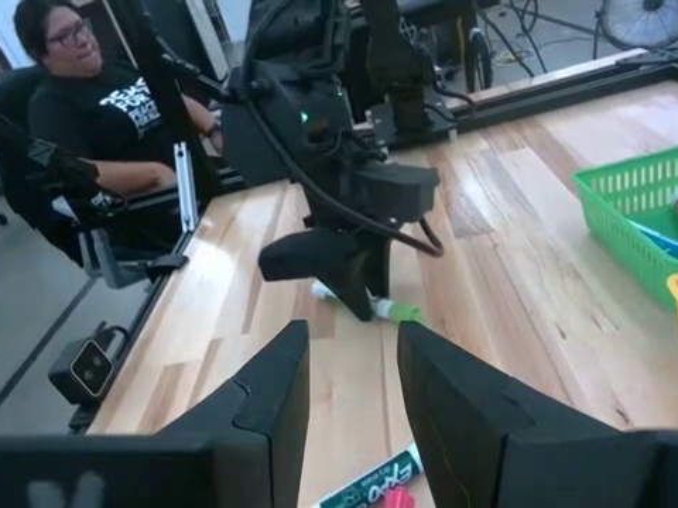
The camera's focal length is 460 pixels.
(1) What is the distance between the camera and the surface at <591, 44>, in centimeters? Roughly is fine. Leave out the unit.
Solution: 340
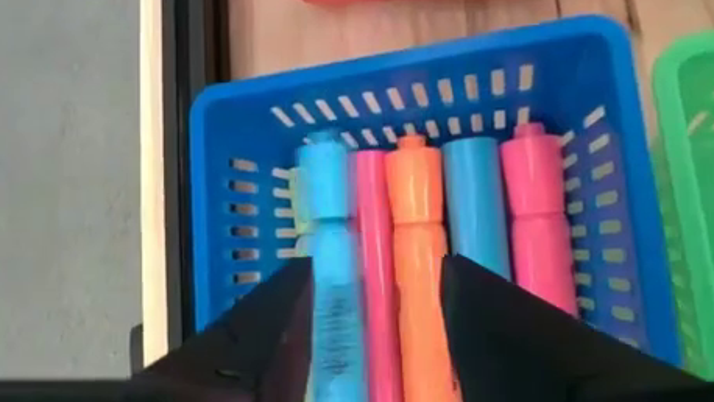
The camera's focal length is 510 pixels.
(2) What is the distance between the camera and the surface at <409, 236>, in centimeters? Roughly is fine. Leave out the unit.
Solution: 16
